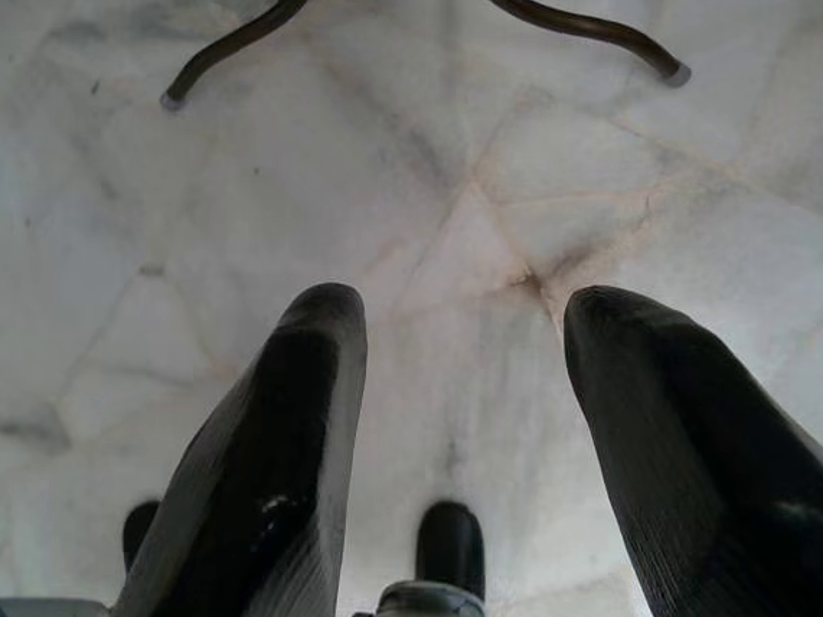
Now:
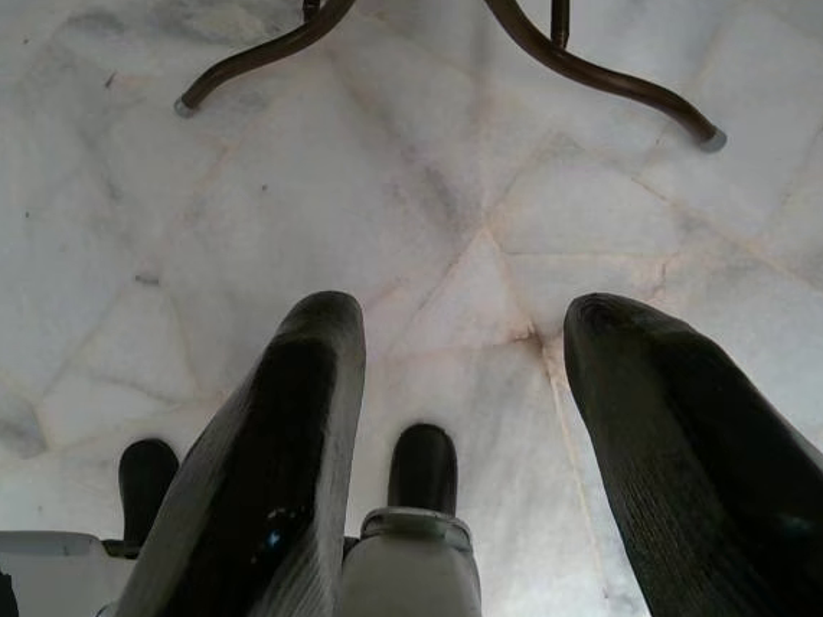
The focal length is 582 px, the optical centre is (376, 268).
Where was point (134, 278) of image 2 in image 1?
[139, 271]
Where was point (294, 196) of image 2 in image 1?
[286, 174]
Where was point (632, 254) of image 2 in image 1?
[615, 191]
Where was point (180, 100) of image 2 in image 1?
[166, 94]
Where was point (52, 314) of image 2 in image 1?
[62, 314]
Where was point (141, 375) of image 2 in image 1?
[155, 361]
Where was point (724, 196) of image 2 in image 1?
[695, 127]
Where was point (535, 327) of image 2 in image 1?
[531, 270]
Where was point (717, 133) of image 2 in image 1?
[680, 66]
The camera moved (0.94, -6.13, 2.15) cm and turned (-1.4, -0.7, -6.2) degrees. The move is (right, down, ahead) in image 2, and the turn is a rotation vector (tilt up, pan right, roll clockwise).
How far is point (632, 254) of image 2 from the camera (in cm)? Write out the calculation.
In image 1: (615, 191)
Lens distortion: small
Corrected for the turn = (615, 191) rotated by (1.4, 0.7, 6.2) degrees = (632, 203)
Shift in y = 203 - 254 = -51 px
Pixels from centre = 203 - 268 = -65 px
Depth = (focal length * move down - pixels from centre * move ahead) / shift = (582 * (-6.13) - (-65) * 2.15) / (-51) = (-3567.66 - (-139.75)) / (-51) = -3427.91 / (-51) = 67.2 cm
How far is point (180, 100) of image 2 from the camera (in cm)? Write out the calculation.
In image 1: (166, 94)
Lens distortion: small
Corrected for the turn = (166, 94) rotated by (1.4, 0.7, 6.2) degrees = (193, 58)
Shift in y = 58 - 100 = -42 px
Pixels from centre = 58 - 268 = -210 px
Depth = (focal length * move down - pixels from centre * move ahead) / shift = (582 * (-6.13) - (-210) * 2.15) / (-42) = (-3567.66 - (-451.5)) / (-42) = -3116.16 / (-42) = 74.2 cm
